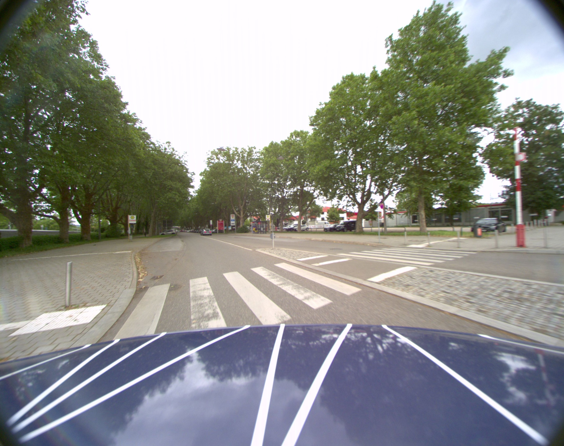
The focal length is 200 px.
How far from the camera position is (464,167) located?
1759 centimetres

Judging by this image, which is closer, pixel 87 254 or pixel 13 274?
pixel 13 274

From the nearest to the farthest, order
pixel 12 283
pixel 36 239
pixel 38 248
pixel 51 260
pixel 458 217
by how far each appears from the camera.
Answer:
pixel 12 283 → pixel 51 260 → pixel 38 248 → pixel 36 239 → pixel 458 217

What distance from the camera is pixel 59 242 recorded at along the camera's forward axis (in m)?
22.3

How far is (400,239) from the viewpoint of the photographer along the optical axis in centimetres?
1810

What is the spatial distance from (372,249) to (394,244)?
2459mm

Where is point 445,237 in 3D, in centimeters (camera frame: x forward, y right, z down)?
(1770, 1451, 108)

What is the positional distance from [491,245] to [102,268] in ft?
69.3

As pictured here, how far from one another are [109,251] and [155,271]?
10874 mm

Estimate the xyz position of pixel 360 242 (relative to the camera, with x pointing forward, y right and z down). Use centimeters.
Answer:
(1769, 695, 150)

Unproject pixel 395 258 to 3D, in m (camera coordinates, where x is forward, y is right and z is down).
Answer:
(10.05, 5.71, 1.66)

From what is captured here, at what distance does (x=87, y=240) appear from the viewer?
93.4 ft

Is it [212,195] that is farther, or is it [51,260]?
[212,195]

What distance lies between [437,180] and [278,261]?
16.6 metres

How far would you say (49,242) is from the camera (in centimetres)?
2082

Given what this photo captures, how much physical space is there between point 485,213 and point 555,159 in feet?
38.6

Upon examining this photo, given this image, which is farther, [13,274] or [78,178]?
[78,178]

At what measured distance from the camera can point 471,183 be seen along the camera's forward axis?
1644 centimetres

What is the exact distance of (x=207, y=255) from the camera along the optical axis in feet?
40.6

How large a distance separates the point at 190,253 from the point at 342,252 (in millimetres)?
10470

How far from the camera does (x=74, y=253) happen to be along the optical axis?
14719mm

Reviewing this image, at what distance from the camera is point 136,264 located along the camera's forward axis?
32.1ft

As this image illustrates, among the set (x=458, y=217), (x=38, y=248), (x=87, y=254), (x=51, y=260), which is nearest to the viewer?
(x=51, y=260)
